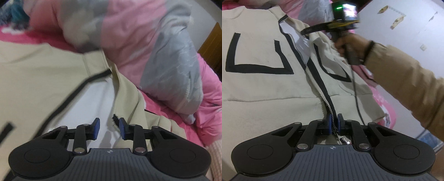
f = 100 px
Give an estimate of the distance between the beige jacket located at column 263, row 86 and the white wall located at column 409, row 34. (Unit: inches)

68.4

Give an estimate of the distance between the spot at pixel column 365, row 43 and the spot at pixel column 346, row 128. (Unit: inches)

8.1

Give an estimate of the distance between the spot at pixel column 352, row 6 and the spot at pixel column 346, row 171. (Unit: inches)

10.5

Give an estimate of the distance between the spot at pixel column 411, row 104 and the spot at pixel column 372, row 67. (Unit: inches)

5.4

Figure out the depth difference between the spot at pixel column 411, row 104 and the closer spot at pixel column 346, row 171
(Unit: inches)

6.3

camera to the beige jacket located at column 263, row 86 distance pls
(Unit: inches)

4.1

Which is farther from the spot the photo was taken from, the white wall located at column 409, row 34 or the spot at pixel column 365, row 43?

white wall located at column 409, row 34

